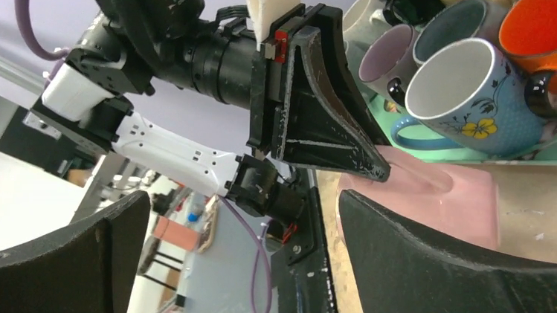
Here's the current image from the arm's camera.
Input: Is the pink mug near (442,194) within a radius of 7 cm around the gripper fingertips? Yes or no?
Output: No
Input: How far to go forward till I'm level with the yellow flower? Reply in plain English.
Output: I'd say 10.9 cm.
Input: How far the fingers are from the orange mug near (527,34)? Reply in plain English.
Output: The gap is 30.2 cm.
